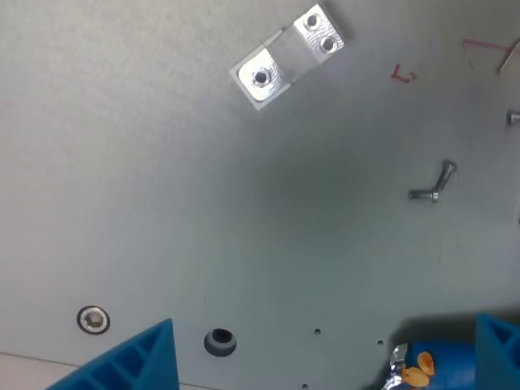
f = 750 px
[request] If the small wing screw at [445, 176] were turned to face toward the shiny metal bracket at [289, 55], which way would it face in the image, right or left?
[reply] left
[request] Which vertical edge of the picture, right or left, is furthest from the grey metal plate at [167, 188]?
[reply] right
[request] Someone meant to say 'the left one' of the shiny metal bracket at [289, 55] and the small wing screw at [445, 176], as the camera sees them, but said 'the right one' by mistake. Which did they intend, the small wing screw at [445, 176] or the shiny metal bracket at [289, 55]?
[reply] the shiny metal bracket
